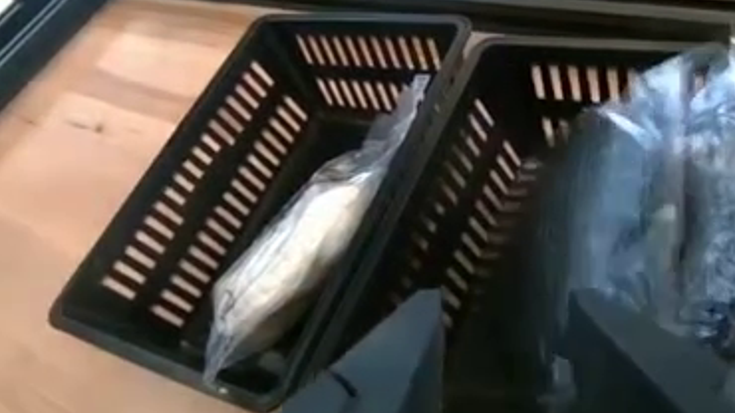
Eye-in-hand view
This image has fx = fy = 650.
**Question:** What's the physical length of the white packet? (Unit: mm) Digits only.
**Answer:** 95

**Question:** What is the distance between the camera and the white packet? (Unit: mm) Digits only.
**Answer:** 201

